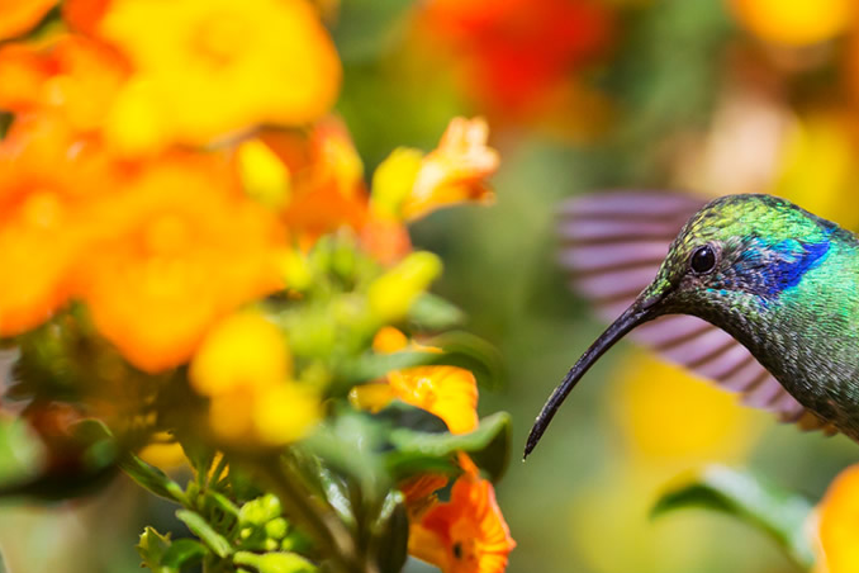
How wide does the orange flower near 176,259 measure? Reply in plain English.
Around 0.8 in across.
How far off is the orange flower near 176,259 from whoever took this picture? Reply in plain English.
Approximately 9.4 in.
